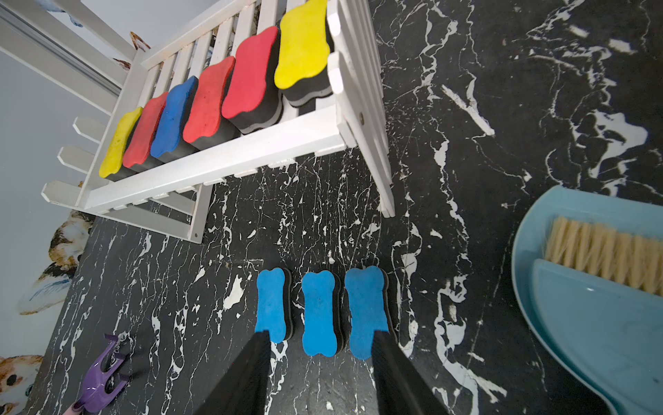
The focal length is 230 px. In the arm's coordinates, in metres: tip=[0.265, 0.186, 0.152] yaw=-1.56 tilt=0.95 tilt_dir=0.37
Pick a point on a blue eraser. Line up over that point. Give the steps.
Blue eraser: pixel (367, 283)
Going straight down, the gripper lands at: (389, 329)
Gap right in the picture ≈ -0.012 m
Gap up in the picture ≈ 0.037 m
Picture right, in the arm's axes = (cos(yaw), sin(yaw)) = (cos(-1.56), sin(-1.56)) = (0.011, -1.000)
Picture up, in the arm's axes = (-sin(yaw), cos(yaw)) = (1.000, 0.011)
Move = gap right × picture right + gap up × picture up = -0.012 × (0.011, -1.000) + 0.037 × (1.000, 0.011) = (0.037, 0.012) m
Target = tip + move = (0.265, 0.186) + (0.037, 0.012) = (0.302, 0.198) m
Distance to move = √(0.037² + 0.012²) = 0.039 m
Already lined up (within 0.02 m)? 0.039 ≥ 0.02, so no
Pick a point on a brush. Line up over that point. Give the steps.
Brush: pixel (581, 244)
Going straight down, the gripper lands at: (389, 329)
Gap right in the picture ≈ 0.144 m
Gap up in the picture ≈ 0.056 m
Picture right, in the arm's axes = (cos(yaw), sin(yaw)) = (cos(-1.56), sin(-1.56)) = (0.011, -1.000)
Picture up, in the arm's axes = (-sin(yaw), cos(yaw)) = (1.000, 0.011)
Move = gap right × picture right + gap up × picture up = 0.144 × (0.011, -1.000) + 0.056 × (1.000, 0.011) = (0.058, -0.143) m
Target = tip + move = (0.265, 0.186) + (0.058, -0.143) = (0.323, 0.043) m
Distance to move = √(0.058² + (-0.143)²) = 0.154 m
Already lined up (within 0.02 m)? 0.154 ≥ 0.02, so no
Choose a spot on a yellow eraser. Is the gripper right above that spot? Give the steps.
Yellow eraser: pixel (111, 165)
Going straight down, the gripper lands at: (389, 329)
Gap right in the picture ≈ -0.208 m
Gap up in the picture ≈ 0.127 m
Picture right, in the arm's axes = (cos(yaw), sin(yaw)) = (cos(-1.56), sin(-1.56)) = (0.011, -1.000)
Picture up, in the arm's axes = (-sin(yaw), cos(yaw)) = (1.000, 0.011)
Move = gap right × picture right + gap up × picture up = -0.208 × (0.011, -1.000) + 0.127 × (1.000, 0.011) = (0.125, 0.209) m
Target = tip + move = (0.265, 0.186) + (0.125, 0.209) = (0.390, 0.395) m
Distance to move = √(0.125² + 0.209²) = 0.244 m
Lined up (within 0.02 m)? 0.244 ≥ 0.02, so no
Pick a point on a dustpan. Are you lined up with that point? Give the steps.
Dustpan: pixel (595, 320)
Going straight down, the gripper lands at: (389, 329)
Gap right in the picture ≈ 0.133 m
Gap up in the picture ≈ 0.010 m
Picture right, in the arm's axes = (cos(yaw), sin(yaw)) = (cos(-1.56), sin(-1.56)) = (0.011, -1.000)
Picture up, in the arm's axes = (-sin(yaw), cos(yaw)) = (1.000, 0.011)
Move = gap right × picture right + gap up × picture up = 0.133 × (0.011, -1.000) + 0.010 × (1.000, 0.011) = (0.011, -0.133) m
Target = tip + move = (0.265, 0.186) + (0.011, -0.133) = (0.276, 0.053) m
Distance to move = √(0.011² + (-0.133)²) = 0.133 m
Lined up (within 0.02 m)? 0.133 ≥ 0.02, so no
